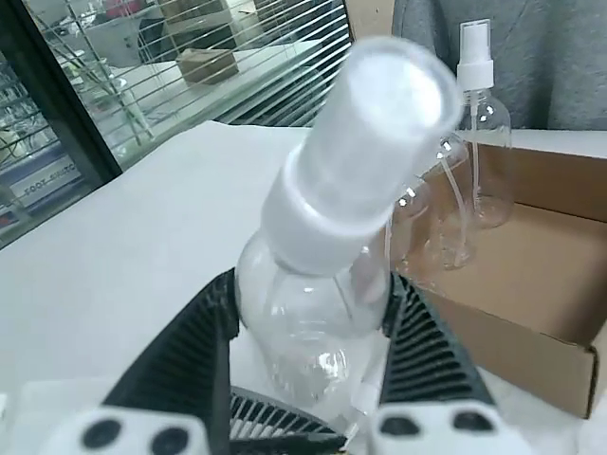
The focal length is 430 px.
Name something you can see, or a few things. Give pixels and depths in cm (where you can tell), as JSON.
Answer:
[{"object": "brown cardboard box", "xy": [532, 314], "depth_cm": 26.7}, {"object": "clear plastic bottle", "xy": [314, 331]}]

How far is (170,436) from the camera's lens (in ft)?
0.23

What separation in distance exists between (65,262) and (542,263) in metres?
0.46

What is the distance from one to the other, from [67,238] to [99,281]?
127 mm

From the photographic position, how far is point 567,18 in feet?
1.21

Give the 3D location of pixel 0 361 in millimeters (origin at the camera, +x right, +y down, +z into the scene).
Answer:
(-259, 111, 353)

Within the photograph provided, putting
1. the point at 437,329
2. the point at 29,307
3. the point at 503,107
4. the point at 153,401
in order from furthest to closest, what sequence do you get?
the point at 29,307, the point at 503,107, the point at 437,329, the point at 153,401

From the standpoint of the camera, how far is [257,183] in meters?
0.50

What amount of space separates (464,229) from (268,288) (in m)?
0.25

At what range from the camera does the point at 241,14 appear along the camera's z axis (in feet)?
2.99

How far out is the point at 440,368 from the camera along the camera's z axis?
9.3cm

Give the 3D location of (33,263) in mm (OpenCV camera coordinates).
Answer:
(-309, 40, 476)

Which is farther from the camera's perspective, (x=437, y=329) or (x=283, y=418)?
(x=283, y=418)

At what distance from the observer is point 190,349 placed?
9.6 centimetres

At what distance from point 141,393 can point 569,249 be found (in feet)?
1.01

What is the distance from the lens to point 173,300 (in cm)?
36.7

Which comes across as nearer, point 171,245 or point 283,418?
point 283,418

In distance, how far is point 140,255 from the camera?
437 mm
